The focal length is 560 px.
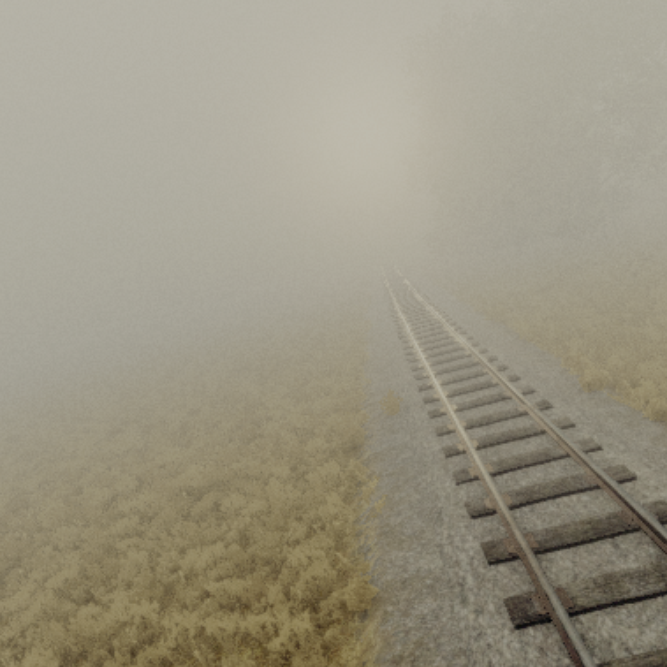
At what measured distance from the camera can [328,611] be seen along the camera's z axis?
25.0ft

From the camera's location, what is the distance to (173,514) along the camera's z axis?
39.3ft

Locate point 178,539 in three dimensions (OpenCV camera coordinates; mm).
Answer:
(-2878, 3897, 10405)

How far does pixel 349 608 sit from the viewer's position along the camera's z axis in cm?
714

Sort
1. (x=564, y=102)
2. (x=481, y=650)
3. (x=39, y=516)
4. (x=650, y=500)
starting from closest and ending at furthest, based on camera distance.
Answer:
(x=481, y=650) < (x=650, y=500) < (x=39, y=516) < (x=564, y=102)

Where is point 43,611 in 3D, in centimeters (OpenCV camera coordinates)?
(-481, 467, 927)

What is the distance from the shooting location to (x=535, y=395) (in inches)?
491

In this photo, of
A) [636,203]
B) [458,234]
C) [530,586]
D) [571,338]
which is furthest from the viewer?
[636,203]

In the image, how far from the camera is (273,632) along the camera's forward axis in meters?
7.02

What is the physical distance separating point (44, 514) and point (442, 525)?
1039 cm

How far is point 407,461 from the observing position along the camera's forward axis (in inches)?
439

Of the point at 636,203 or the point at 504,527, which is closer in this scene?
the point at 504,527

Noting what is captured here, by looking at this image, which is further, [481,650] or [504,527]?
[504,527]

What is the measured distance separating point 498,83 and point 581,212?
1063 cm

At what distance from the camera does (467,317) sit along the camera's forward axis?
82.6ft

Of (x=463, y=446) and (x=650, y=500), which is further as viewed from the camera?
(x=463, y=446)

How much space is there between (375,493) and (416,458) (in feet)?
4.35
